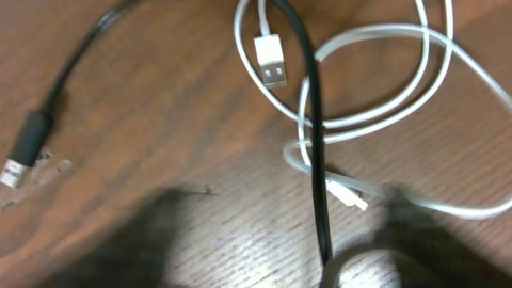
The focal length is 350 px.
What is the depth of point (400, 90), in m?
0.18
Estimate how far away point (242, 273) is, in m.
0.20
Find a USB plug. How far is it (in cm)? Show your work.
Pixel: (269, 46)
Edge pixels: (266, 36), (275, 87)
Apparent size = √((275 − 266)² + (87 − 36)²) = 52 px
Physical size ≈ 2.8 cm
Depth = focal length × physical size ÷ apparent size = 350 × 2.8 ÷ 52 = 18.8 cm
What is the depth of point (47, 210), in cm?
20.4
